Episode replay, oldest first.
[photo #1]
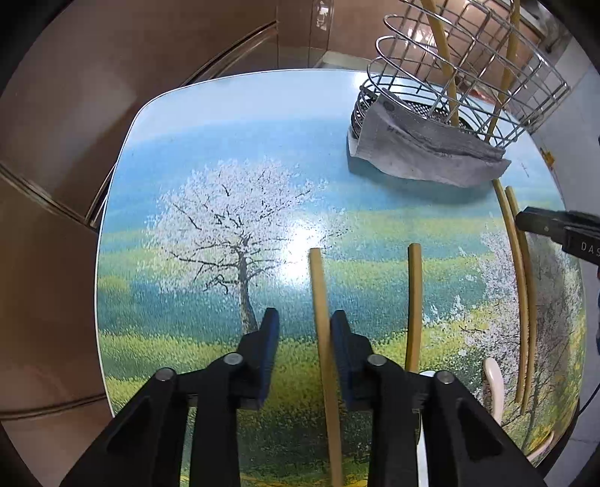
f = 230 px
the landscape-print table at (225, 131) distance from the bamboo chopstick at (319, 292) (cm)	14.6
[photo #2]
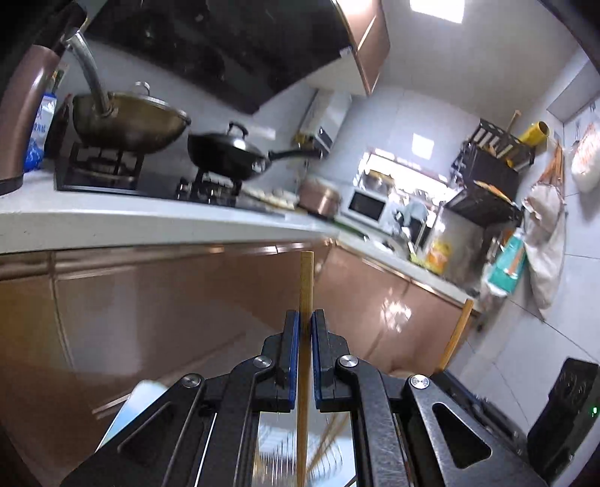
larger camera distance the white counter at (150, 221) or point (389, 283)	point (389, 283)
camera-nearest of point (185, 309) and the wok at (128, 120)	wok at (128, 120)
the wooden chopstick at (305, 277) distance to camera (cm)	12.6
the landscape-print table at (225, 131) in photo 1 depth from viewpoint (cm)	16.2
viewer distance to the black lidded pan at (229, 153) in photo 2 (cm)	60.4
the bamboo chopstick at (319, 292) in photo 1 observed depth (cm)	13.3
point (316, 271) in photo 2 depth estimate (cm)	118.0
